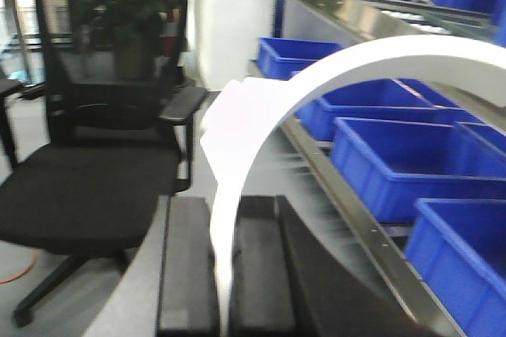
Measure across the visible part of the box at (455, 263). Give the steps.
Real span ~ 25.0 cm
Opposite edges: (455, 200), (455, 319)
Apparent span = 319 - 200 = 119 px
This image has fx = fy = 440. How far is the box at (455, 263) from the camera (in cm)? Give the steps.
Depth = focal length * real span / apparent span = 440 * 25.0 / 119 = 92.4 cm
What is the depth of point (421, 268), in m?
1.017
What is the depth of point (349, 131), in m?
1.314
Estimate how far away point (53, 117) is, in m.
1.453
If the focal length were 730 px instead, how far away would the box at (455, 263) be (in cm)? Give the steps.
Depth = focal length * real span / apparent span = 730 * 25.0 / 119 = 153.4 cm
